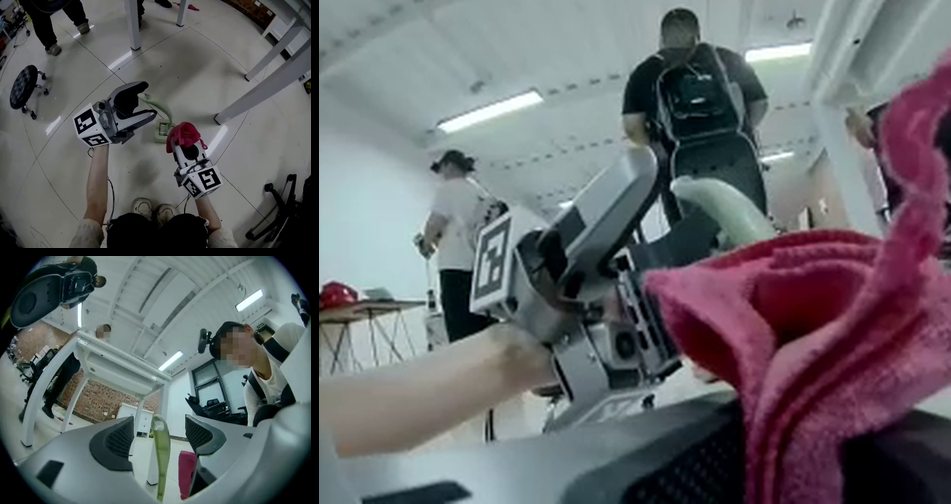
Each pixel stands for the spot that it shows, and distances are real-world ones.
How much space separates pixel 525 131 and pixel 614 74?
5.163 feet

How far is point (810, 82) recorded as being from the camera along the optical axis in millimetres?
650

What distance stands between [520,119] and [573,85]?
3.015 ft

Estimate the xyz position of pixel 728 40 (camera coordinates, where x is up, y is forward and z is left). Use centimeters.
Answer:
(230.2, 326.1, -85.2)

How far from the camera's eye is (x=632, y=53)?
3.457 meters

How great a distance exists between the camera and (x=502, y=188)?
20.375 feet

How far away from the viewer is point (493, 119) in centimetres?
435.4

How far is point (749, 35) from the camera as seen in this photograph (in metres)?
3.164

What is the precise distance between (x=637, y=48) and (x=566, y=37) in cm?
72.8

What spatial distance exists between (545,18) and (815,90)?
10.059 ft

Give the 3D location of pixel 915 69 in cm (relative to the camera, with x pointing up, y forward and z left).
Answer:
(36.1, 45.1, -50.8)

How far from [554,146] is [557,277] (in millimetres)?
5452

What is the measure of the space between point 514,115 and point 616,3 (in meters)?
2.062

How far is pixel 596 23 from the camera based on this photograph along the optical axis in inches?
118.14

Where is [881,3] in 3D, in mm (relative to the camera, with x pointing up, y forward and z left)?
(392, 353, -342)

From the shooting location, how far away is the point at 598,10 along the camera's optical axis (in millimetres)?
2831

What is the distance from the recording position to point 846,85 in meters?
0.627

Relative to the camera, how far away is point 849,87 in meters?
0.629
